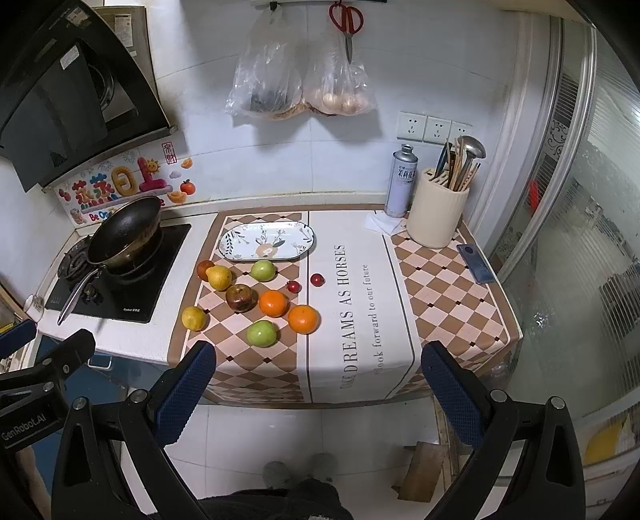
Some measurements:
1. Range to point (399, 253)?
Approximately 26.7 inches.
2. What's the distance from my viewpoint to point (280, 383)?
Approximately 20.4 inches.
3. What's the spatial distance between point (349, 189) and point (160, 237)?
Approximately 25.5 inches.
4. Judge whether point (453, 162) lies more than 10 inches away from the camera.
Yes.
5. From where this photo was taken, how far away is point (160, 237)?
Approximately 26.1 inches.
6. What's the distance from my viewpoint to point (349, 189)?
Approximately 31.8 inches.
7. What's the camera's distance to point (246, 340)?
Approximately 20.2 inches.
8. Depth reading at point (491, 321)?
Approximately 20.3 inches.
